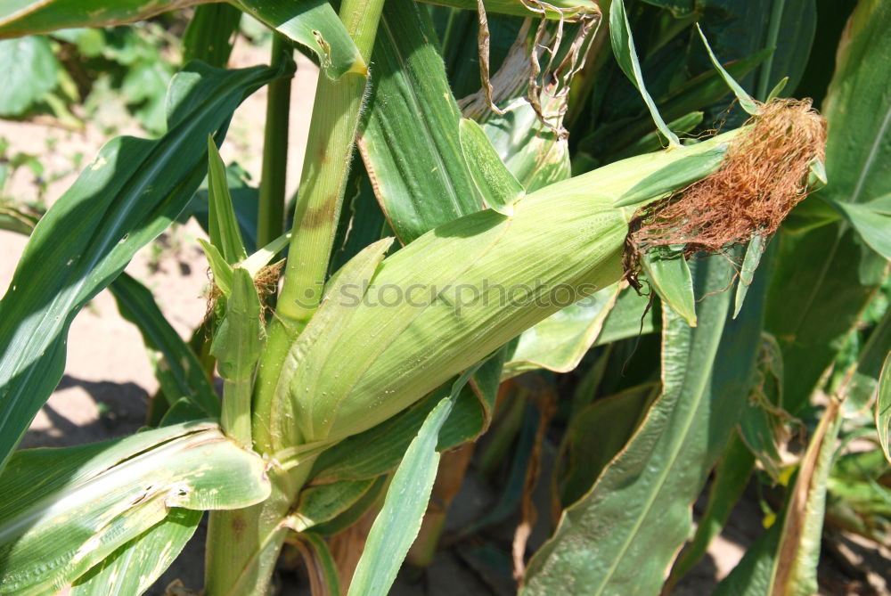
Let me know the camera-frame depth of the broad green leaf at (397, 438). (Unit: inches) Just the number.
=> 22.4
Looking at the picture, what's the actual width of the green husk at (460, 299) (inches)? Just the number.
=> 2.2
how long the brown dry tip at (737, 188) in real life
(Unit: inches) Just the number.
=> 3.9
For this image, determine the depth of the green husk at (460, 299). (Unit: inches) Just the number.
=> 19.5
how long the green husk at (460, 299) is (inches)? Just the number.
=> 8.9
